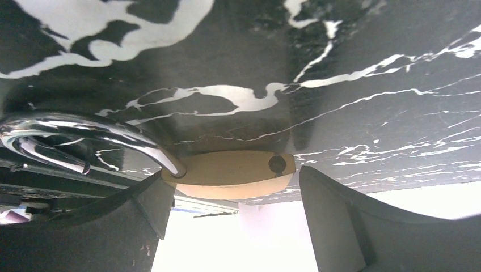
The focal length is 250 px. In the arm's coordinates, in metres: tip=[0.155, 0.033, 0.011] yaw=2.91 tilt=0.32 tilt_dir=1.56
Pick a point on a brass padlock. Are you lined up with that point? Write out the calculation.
Brass padlock: at (230, 173)
Where the gripper would land: (227, 164)
Gap right in the picture ≈ 0.001 m
Gap up in the picture ≈ 0.029 m, after correcting for the viewing angle (in raw pixels, the point is below the landing spot)
Picture right, in the arm's axes = (cos(yaw), sin(yaw)) = (cos(2.91), sin(2.91)) = (-0.973, 0.230)
Picture up, in the arm's axes = (-sin(yaw), cos(yaw)) = (-0.230, -0.973)
Move = gap right × picture right + gap up × picture up = 0.001 × (-0.973, 0.230) + 0.029 × (-0.230, -0.973) = (-0.008, -0.028) m
Target = tip + move = (0.155, 0.033) + (-0.008, -0.028) = (0.147, 0.005) m
Distance to move = √((-0.008)² + (-0.028)²) = 0.029 m
Lined up (within 0.02 m)? 0.029 ≥ 0.02, so no
